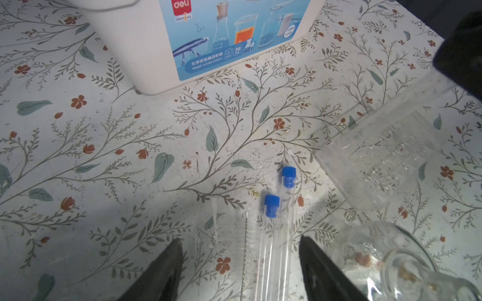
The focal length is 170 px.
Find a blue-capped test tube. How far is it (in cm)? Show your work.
Location: (275, 250)
Edges: (261, 233), (290, 234)
Size in the image = sqrt((290 - 261)**2 + (234 - 233)**2) = 29 px
True size ~ 3.0 cm
Depth = focal length * true size / size in the image = 170 * 3.0 / 29 = 17.6 cm
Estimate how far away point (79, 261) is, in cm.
14.9
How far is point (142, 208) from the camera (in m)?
0.169
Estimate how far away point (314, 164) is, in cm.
21.0
